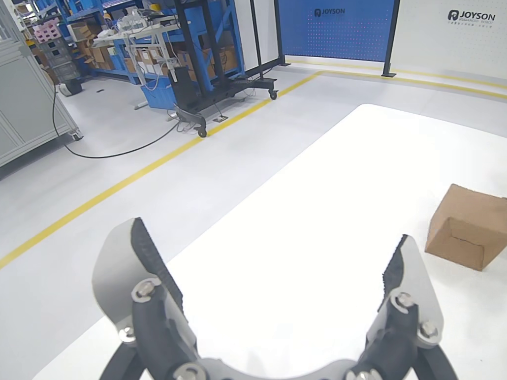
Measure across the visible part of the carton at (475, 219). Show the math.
Real size ≈ 10.9 cm
Edge pixels: (460, 265), (484, 193)
Size in the image = √((484 - 460)² + (265 - 193)²) = 76 px
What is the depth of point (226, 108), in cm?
242.8
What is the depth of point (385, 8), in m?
2.281
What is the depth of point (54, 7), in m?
3.263
